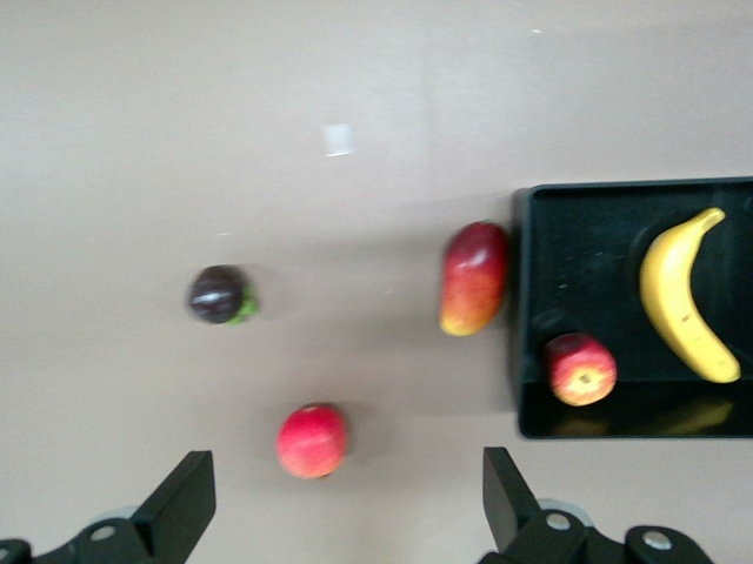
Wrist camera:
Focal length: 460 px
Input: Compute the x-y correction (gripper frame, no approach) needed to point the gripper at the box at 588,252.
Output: It's 23.0 cm right and 7.1 cm up in the gripper's frame.
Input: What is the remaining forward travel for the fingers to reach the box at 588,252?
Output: 32.4 cm more.
